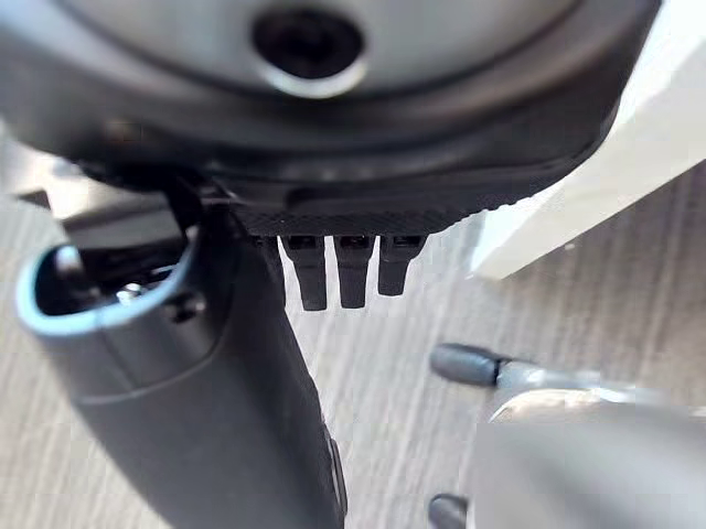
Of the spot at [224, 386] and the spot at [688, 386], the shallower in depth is the spot at [224, 386].
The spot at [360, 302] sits 18.2 centimeters from the camera.
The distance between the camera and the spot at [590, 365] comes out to 57.8 centimeters.
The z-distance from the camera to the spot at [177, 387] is 4.7 centimeters.
